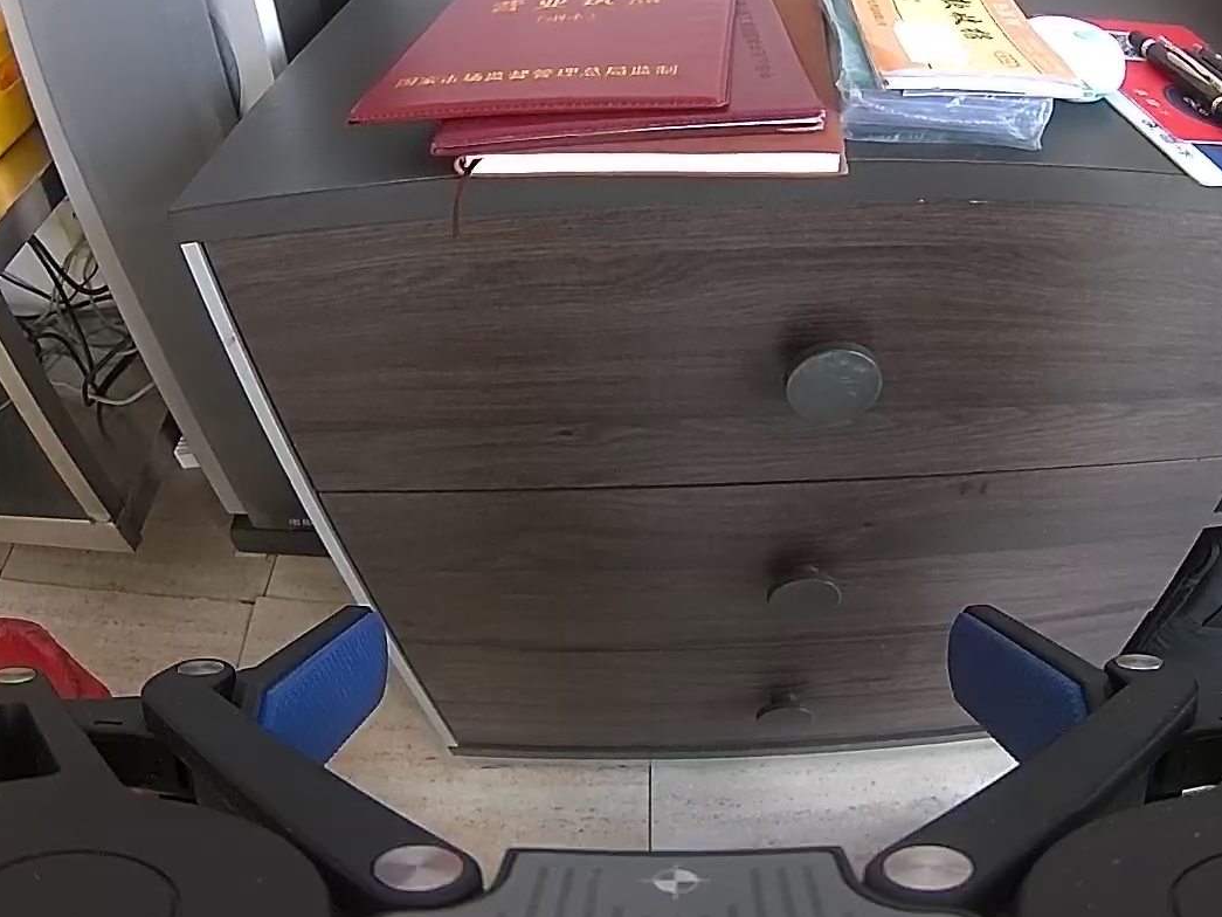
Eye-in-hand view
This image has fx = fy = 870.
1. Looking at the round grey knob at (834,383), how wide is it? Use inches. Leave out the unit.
1.7
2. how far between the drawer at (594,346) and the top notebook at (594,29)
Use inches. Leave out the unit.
5.6
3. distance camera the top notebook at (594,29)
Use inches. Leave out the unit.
13.8
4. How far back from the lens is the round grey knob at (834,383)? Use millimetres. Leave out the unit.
378
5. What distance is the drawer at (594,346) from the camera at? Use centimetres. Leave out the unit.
38.6
